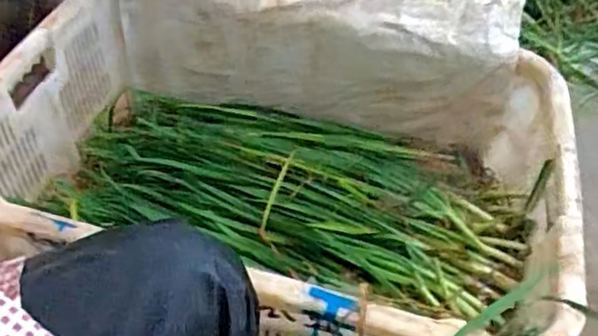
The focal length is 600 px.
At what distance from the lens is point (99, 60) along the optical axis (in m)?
0.918

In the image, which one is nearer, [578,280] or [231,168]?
[578,280]

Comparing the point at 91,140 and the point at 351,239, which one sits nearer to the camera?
the point at 351,239

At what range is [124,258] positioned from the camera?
0.421m

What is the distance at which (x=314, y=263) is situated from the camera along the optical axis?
2.224 feet

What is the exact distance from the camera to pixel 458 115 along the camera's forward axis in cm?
91.0

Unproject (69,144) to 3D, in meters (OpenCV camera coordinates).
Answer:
(-0.340, -0.034, 0.880)

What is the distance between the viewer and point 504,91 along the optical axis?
2.752 feet

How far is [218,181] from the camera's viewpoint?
2.521 ft

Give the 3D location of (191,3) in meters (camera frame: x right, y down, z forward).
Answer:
(-0.158, -0.242, 0.878)

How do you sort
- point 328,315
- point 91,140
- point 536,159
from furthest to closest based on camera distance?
point 91,140, point 536,159, point 328,315

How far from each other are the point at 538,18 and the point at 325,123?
764 mm

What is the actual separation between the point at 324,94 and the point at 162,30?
0.271 meters

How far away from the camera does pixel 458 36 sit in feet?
2.689

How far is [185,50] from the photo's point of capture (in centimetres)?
93.9

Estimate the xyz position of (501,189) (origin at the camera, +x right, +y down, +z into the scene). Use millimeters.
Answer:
(263, 28, 797)

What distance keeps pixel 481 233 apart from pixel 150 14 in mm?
570

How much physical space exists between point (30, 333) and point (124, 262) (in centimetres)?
7.9

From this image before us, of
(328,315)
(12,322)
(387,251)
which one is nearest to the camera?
(12,322)

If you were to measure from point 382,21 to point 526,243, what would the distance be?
34.6 cm

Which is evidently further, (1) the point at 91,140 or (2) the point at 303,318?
(1) the point at 91,140

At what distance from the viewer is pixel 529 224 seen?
717 mm

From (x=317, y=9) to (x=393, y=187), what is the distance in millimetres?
275
